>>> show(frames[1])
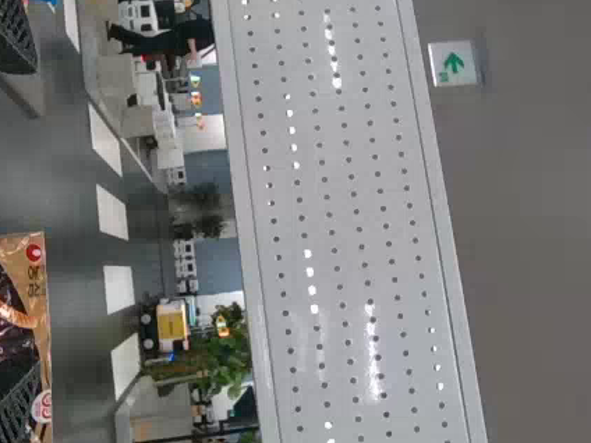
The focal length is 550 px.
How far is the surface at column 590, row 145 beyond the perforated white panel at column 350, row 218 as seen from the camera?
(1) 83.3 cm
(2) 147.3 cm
2

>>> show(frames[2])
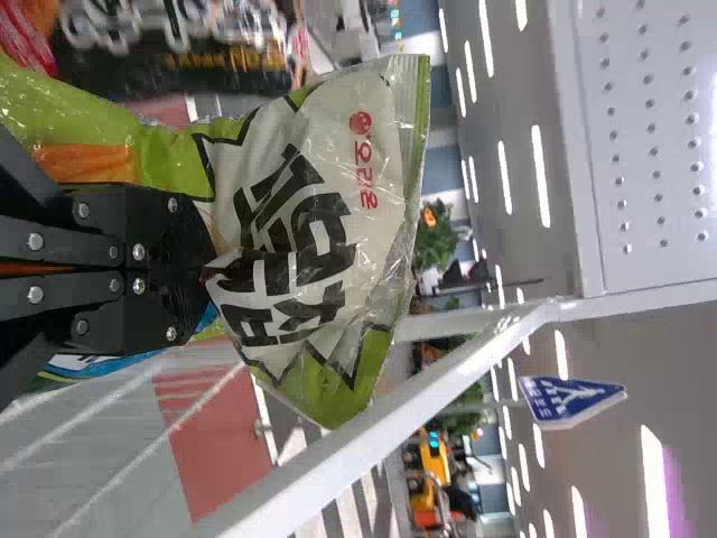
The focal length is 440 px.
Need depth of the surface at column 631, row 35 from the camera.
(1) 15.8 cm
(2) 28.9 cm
2

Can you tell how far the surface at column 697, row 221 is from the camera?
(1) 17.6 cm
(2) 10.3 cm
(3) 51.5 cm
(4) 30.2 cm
4

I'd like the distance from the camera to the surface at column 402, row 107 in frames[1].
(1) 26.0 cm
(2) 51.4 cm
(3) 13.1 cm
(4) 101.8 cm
2

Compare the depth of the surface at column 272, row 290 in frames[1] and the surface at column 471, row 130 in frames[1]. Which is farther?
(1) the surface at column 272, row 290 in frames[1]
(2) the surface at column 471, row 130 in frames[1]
2

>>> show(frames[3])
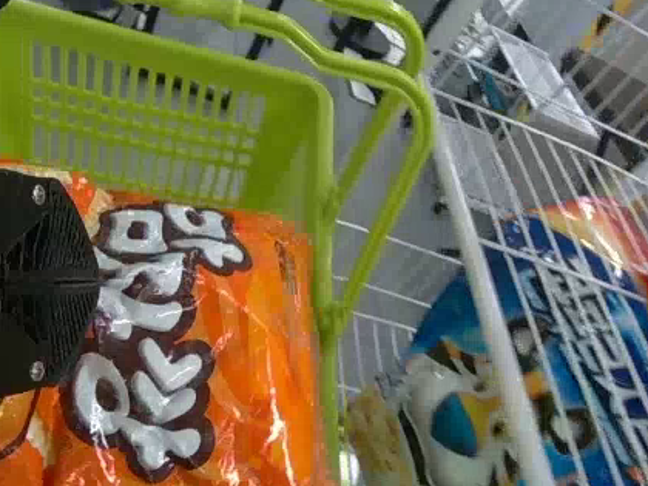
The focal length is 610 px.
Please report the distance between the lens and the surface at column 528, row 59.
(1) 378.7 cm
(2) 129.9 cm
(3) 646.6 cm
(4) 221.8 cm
4

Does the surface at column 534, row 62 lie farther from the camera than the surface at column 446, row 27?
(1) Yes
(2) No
1

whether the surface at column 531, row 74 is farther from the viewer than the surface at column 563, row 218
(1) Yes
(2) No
1

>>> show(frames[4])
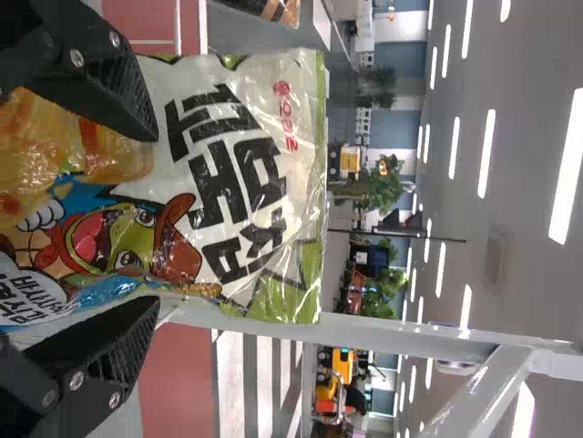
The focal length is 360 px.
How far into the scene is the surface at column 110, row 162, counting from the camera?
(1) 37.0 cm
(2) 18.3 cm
2

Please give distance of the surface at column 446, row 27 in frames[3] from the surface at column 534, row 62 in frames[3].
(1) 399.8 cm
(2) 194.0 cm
2

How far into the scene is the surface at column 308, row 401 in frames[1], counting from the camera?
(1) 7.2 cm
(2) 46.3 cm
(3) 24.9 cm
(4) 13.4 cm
2

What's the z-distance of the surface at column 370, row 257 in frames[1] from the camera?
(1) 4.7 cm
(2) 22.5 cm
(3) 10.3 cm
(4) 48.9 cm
4

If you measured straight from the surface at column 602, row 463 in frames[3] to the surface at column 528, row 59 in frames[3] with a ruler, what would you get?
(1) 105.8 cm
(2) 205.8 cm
2

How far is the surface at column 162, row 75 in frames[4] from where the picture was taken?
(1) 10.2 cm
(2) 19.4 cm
2

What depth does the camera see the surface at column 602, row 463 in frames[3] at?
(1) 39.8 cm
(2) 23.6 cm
1

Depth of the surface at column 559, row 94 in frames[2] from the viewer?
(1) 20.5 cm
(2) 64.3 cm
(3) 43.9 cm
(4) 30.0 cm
4

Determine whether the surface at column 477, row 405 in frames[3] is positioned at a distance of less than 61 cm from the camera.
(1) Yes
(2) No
1

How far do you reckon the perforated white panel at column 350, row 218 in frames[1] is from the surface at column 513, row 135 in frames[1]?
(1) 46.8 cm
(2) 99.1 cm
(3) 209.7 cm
3

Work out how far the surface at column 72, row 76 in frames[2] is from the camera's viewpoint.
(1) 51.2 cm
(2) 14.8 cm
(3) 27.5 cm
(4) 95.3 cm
3

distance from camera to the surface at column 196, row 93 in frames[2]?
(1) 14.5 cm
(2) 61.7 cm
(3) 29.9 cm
3

